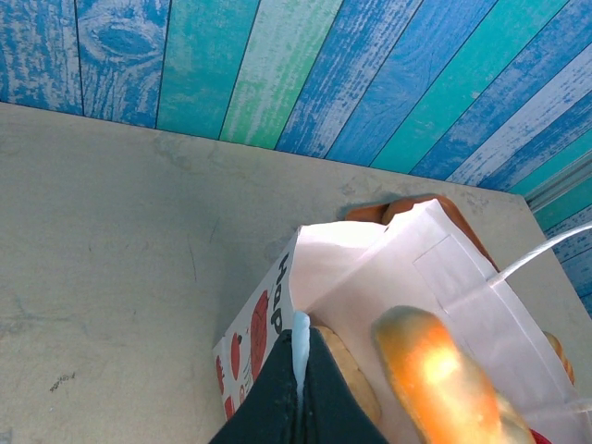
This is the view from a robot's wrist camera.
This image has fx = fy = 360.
Q1. Left of the end effector or right of it, where's the thin white loop handle @ (509, 270)? Tell me briefly.
A1. Looks like right.

Q2. Quick check: fingertips to the thin white loop handle @ (509, 270), along the approach axis, how far? Tell me briefly.
A2. Close to 4.3 inches.

Q3. From the wrist camera view, how far is the paper bag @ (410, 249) from the fingertips? Tell me briefly.
A3. The paper bag is 7.1 inches away.

